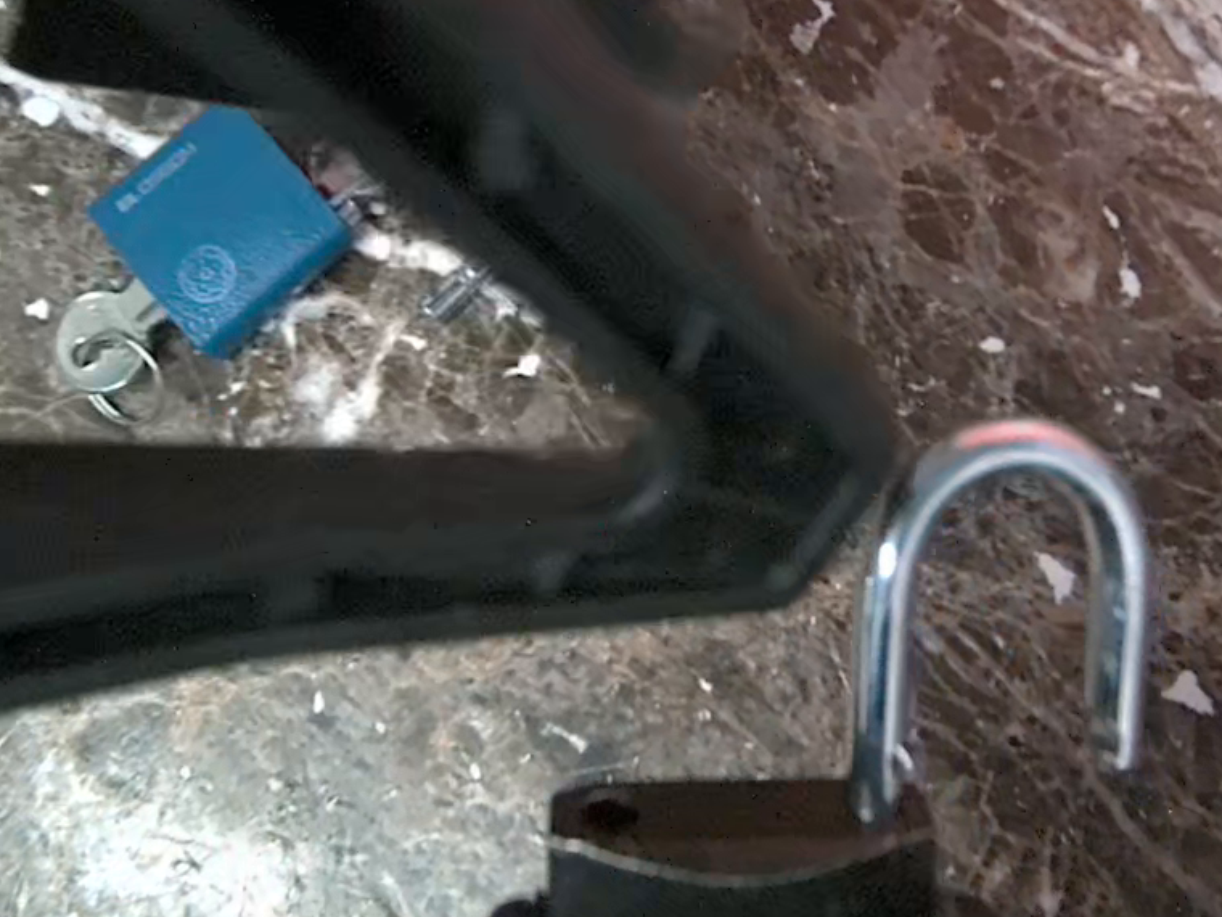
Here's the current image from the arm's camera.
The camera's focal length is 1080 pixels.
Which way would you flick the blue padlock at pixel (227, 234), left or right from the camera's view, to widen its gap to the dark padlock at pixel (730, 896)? left
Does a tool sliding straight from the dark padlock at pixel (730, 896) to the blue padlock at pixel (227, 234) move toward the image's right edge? no
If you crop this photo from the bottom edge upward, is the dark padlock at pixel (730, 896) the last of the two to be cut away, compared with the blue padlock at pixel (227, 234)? no
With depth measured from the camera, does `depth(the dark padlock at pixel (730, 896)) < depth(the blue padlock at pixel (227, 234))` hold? yes
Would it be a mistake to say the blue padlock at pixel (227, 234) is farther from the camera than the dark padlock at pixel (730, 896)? no
